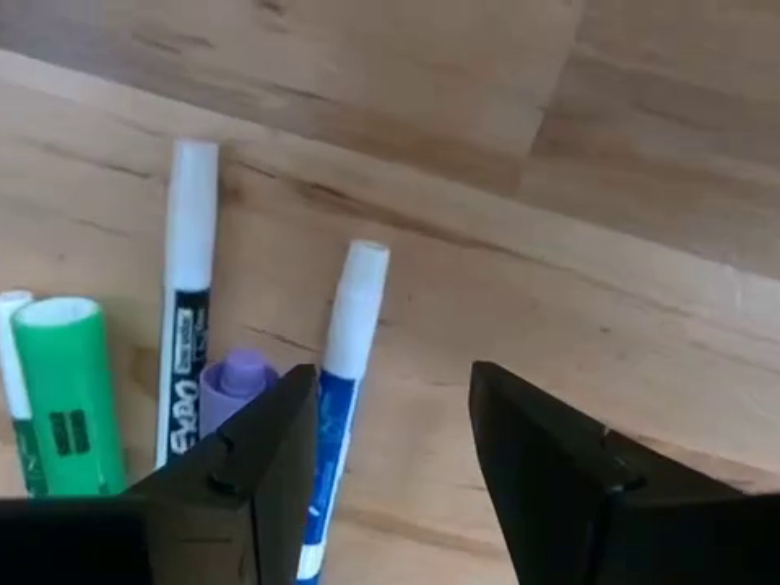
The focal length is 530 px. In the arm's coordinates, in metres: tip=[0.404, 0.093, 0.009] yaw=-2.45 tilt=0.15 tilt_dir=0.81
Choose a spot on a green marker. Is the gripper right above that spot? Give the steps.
Green marker: pixel (65, 390)
Where the gripper would land: (398, 351)
Error right in the picture ≈ -0.073 m
Error up in the picture ≈ -0.007 m
Picture right, in the arm's axes = (cos(yaw), sin(yaw)) = (cos(-2.45), sin(-2.45)) = (-0.770, -0.638)
Picture up, in the arm's axes = (-sin(yaw), cos(yaw)) = (0.638, -0.770)
Move = error right × picture right + error up × picture up = -0.073 × (-0.770, -0.638) + (-0.007) × (0.638, -0.770) = (0.052, 0.052) m
Goal = tip + move = (0.404, 0.093) + (0.052, 0.052) = (0.456, 0.145) m
Distance to move = √(0.052² + 0.052²) = 0.074 m
Lined up (within 0.02 m)? 0.074 ≥ 0.02, so no
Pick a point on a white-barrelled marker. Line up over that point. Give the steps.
White-barrelled marker: pixel (186, 293)
Where the gripper would land: (398, 351)
Error right in the picture ≈ -0.046 m
Error up in the picture ≈ 0.016 m
Picture right, in the arm's axes = (cos(yaw), sin(yaw)) = (cos(-2.45), sin(-2.45)) = (-0.770, -0.638)
Picture up, in the arm's axes = (-sin(yaw), cos(yaw)) = (0.638, -0.770)
Move = error right × picture right + error up × picture up = -0.046 × (-0.770, -0.638) + 0.016 × (0.638, -0.770) = (0.046, 0.017) m
Goal = tip + move = (0.404, 0.093) + (0.046, 0.017) = (0.450, 0.110) m
Distance to move = √(0.046² + 0.017²) = 0.049 m
Lined up before the move (within 0.02 m)? 0.049 ≥ 0.02, so no
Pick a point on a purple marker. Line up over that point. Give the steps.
Purple marker: pixel (233, 390)
Where the gripper would land: (398, 351)
Error right in the picture ≈ -0.037 m
Error up in the picture ≈ -0.008 m
Picture right, in the arm's axes = (cos(yaw), sin(yaw)) = (cos(-2.45), sin(-2.45)) = (-0.770, -0.638)
Picture up, in the arm's axes = (-sin(yaw), cos(yaw)) = (0.638, -0.770)
Move = error right × picture right + error up × picture up = -0.037 × (-0.770, -0.638) + (-0.008) × (0.638, -0.770) = (0.023, 0.030) m
Goal = tip + move = (0.404, 0.093) + (0.023, 0.030) = (0.427, 0.123) m
Distance to move = √(0.023² + 0.030²) = 0.038 m
Lined up before the move (within 0.02 m)? 0.038 ≥ 0.02, so no
